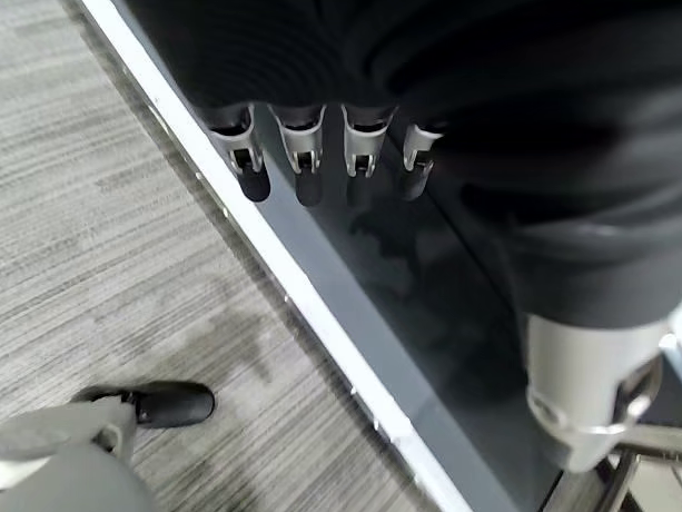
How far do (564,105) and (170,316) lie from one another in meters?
0.584

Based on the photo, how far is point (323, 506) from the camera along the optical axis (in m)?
0.531

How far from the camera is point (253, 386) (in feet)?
1.798

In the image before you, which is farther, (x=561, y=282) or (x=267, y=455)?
(x=267, y=455)

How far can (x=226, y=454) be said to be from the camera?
0.517m

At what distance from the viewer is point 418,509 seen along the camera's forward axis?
0.571 metres

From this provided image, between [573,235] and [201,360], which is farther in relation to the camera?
[201,360]

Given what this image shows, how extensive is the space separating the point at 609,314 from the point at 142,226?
24.52 inches

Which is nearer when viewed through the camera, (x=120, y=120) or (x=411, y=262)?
(x=411, y=262)

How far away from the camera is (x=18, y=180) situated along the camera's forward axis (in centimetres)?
54.5

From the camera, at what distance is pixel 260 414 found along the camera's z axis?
0.542 m

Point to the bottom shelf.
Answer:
(358, 326)

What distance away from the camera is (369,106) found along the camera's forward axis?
0.274 feet

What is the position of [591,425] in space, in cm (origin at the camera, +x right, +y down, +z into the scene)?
(5.9, 4.0, 7.8)

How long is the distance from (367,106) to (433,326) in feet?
1.333

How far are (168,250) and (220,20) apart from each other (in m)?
0.559

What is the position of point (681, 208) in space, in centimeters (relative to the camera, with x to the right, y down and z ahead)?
(4.9, -0.7, 4.9)

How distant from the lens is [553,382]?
78 millimetres
